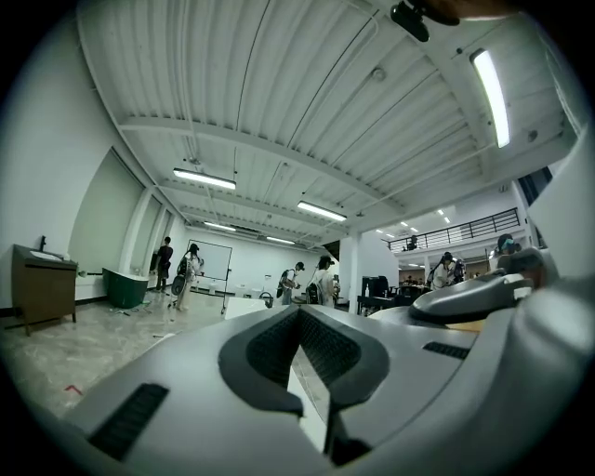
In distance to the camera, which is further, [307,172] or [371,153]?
[307,172]

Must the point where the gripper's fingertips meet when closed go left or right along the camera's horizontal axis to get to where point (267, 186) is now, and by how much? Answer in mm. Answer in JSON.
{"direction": "left", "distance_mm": 744}

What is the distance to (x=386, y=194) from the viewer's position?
2846mm

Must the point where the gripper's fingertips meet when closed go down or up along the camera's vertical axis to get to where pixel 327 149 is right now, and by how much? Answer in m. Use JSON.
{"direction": "up", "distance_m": 1.439}

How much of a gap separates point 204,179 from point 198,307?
11.476 feet

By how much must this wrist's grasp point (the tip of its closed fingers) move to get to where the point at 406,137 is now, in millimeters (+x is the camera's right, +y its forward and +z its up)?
(1529, 1344, 1487)

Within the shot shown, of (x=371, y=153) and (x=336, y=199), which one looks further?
(x=336, y=199)

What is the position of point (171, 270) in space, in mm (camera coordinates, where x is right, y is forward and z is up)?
(-5205, 4516, -1339)

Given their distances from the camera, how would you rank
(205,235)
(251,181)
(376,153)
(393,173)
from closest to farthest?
(376,153) < (393,173) < (251,181) < (205,235)

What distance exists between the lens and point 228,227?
534.3 cm

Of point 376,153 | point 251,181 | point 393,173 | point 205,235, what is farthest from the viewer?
point 205,235

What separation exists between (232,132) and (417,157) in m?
2.935

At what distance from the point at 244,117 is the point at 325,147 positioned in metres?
1.274

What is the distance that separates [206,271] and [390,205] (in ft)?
16.763

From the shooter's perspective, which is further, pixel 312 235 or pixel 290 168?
pixel 312 235

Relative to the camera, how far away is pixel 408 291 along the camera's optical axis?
2139mm

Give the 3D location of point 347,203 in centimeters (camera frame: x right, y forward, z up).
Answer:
(123.3, 343.3, 87.7)

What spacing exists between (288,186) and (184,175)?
220.1cm

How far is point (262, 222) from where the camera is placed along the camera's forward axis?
5412mm

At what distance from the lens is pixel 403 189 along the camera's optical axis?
2.290m

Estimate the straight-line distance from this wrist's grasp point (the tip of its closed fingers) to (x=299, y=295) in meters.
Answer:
7.038

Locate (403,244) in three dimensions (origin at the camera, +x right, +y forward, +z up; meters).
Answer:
(5.151, 5.970, -0.327)

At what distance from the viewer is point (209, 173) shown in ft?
8.882

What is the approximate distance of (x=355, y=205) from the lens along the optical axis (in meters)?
3.518

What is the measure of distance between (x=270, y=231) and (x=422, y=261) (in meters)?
7.525

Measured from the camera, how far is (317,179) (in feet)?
9.016

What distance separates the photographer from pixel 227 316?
175.5 cm
